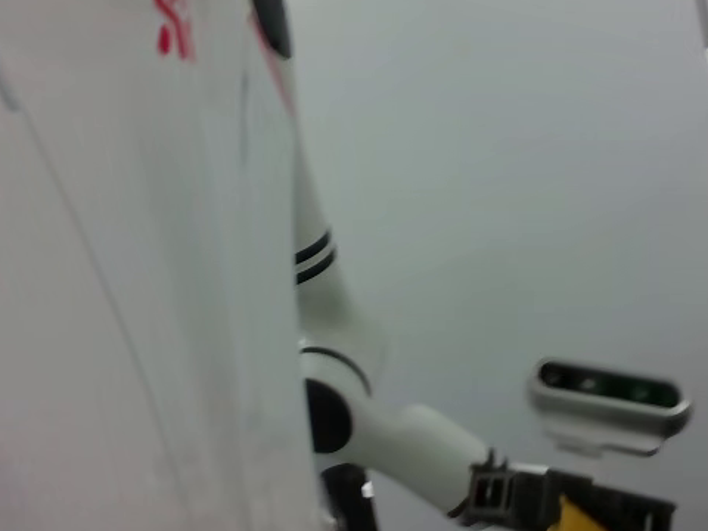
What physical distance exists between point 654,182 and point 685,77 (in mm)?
93

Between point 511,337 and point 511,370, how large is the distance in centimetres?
3.3

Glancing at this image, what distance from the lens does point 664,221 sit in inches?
31.25

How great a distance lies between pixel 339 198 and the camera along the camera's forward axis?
0.88m

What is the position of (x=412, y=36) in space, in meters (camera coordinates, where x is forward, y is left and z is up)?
(0.841, -0.055, 0.215)

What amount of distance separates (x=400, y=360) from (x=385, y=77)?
0.904ft

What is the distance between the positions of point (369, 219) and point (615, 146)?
240 millimetres

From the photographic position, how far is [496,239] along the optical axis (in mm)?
841

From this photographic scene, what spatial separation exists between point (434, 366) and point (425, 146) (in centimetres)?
21.5

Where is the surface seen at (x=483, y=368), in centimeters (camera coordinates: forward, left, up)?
(86.1, -12.5, -10.0)

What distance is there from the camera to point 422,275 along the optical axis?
34.07 inches

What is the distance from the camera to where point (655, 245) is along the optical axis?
2.620 ft

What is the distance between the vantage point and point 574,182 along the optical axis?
81.4 cm

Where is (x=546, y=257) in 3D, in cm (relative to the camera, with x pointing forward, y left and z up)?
(82.9, -18.0, 0.8)

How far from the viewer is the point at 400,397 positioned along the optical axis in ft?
2.92

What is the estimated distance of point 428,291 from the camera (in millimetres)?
866

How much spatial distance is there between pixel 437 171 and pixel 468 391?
21.6 cm

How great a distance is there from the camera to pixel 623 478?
2.740ft
